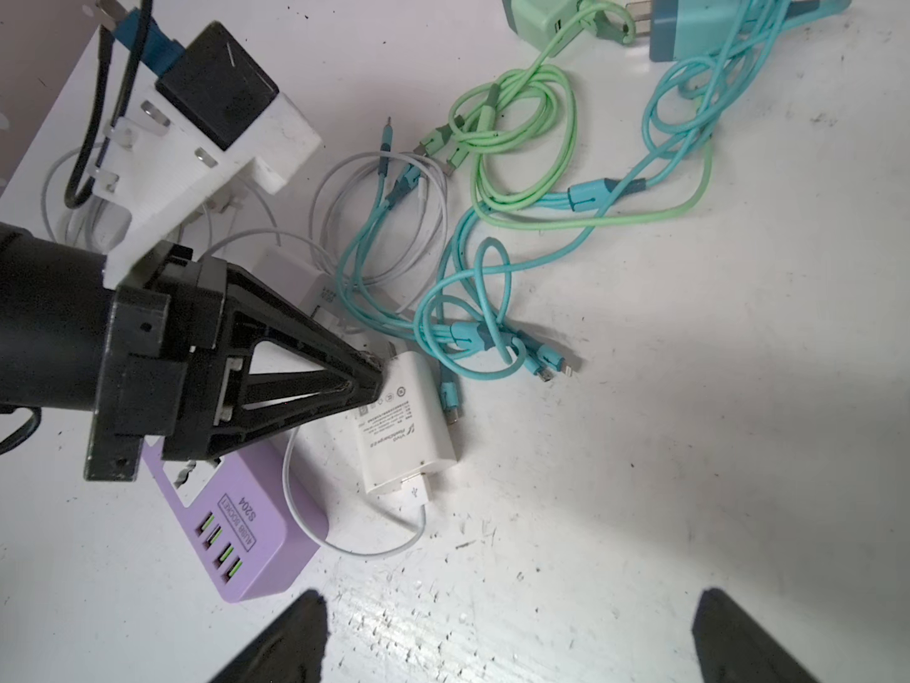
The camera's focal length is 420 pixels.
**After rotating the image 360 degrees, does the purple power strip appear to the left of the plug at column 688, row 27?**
yes

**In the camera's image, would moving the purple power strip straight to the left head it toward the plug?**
no

